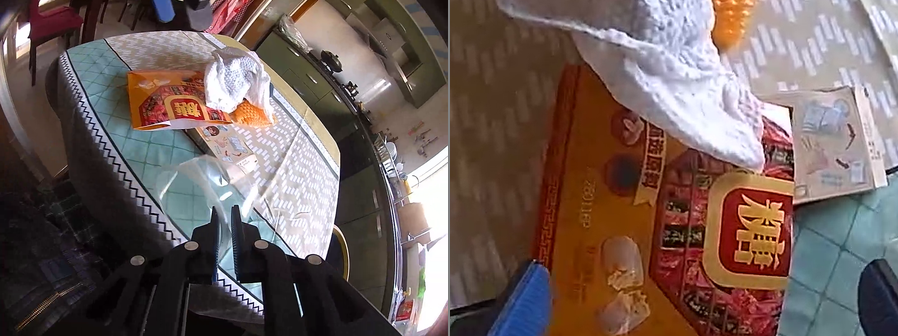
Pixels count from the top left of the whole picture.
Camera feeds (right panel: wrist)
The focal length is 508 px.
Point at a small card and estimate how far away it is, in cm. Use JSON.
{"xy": [832, 137], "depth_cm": 25.1}
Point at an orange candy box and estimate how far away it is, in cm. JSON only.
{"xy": [659, 244], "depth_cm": 19.7}
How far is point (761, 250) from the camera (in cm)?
20.4
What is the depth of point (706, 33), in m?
0.22
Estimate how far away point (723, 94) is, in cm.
21.7
